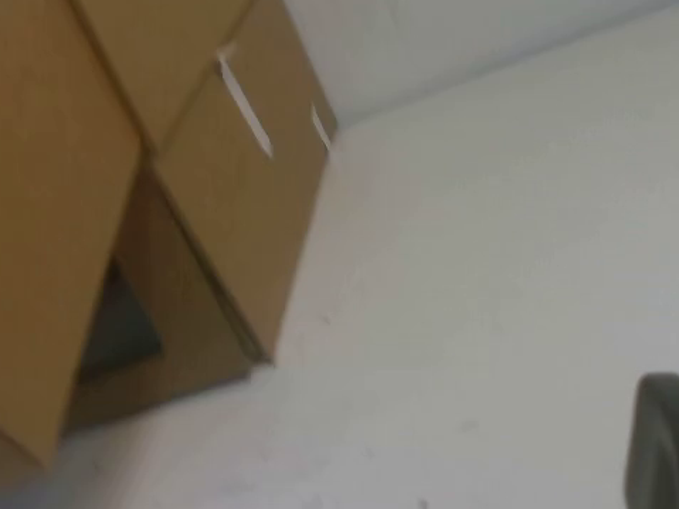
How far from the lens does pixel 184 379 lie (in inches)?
20.66

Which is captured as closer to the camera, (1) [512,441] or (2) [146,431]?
(1) [512,441]

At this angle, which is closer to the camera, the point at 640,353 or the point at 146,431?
the point at 640,353

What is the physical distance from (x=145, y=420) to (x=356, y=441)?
0.543 ft

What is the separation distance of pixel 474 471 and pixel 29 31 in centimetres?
27.0

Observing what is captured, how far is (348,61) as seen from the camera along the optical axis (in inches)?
31.98

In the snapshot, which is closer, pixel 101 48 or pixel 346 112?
pixel 101 48

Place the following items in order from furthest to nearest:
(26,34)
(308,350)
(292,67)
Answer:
(292,67)
(308,350)
(26,34)

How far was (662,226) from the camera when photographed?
473 mm

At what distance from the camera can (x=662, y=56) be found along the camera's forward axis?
2.199ft

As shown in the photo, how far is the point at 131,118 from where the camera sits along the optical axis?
447 millimetres

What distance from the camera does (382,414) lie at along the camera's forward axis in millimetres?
436

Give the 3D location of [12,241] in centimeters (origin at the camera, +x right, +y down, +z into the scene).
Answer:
(-12.1, -0.5, 32.4)

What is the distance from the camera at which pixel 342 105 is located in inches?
32.88

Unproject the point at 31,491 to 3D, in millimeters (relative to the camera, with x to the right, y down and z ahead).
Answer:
(-183, 141, 516)

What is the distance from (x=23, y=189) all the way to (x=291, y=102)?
1.307ft

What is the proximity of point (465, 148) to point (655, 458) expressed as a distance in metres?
0.595

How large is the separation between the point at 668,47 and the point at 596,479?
0.451m

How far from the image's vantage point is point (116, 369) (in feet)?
1.730

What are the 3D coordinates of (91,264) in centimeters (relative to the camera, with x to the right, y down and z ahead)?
(-10.6, 0.4, 37.0)

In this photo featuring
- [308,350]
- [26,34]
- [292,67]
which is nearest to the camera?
[26,34]

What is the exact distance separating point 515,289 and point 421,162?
0.231 m

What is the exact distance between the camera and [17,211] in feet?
1.088
